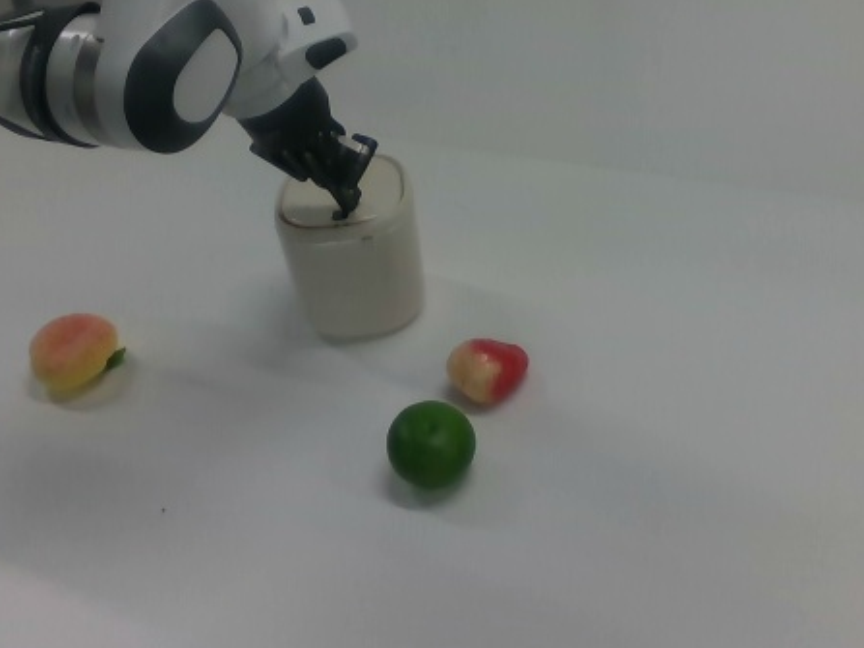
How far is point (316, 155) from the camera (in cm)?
99.7
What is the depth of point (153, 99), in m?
0.79
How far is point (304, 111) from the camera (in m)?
0.95
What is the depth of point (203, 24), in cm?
81.1
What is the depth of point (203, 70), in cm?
81.3
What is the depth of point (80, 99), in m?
0.80
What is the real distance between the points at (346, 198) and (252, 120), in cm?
15.6
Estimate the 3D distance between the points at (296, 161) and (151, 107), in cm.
24.1
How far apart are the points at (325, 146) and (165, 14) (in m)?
0.22
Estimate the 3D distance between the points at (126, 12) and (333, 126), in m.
0.23
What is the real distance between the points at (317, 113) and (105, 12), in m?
0.21
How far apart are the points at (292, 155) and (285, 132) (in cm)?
6.4
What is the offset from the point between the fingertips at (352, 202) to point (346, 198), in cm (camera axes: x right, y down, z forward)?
-0.4, -0.3, -2.0
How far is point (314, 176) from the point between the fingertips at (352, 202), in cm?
5.8
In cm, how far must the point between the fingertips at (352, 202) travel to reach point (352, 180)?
7.0
